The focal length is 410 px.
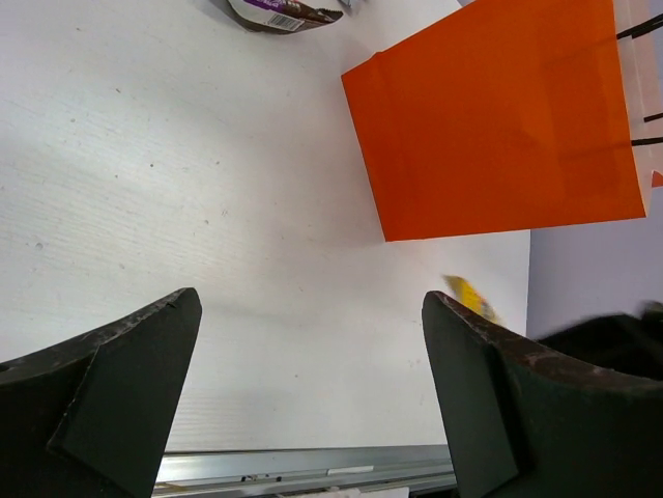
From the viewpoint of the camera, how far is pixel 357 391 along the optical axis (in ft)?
1.51

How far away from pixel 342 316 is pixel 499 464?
37.1cm

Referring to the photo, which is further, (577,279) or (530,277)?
(530,277)

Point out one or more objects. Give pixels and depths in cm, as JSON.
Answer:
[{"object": "metal rail", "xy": [300, 468], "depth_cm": 40.7}]

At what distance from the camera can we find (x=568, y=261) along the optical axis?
2.587ft

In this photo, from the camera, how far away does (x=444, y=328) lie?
0.12 m

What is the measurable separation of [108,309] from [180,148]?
0.14 meters

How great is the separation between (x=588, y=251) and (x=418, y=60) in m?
0.58

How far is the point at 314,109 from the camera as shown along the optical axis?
0.45m

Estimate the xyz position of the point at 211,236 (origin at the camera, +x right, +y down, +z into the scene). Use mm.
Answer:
(-98, -15, 358)

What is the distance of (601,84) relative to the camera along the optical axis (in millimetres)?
298

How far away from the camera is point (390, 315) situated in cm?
50.8

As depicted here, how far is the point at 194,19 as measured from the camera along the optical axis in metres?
0.36

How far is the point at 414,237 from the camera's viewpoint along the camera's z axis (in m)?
0.48

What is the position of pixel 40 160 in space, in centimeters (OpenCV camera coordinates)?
(-19.5, -6.4, 27.8)

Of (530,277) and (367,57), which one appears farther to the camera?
(530,277)

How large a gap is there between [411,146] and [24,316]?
373 millimetres
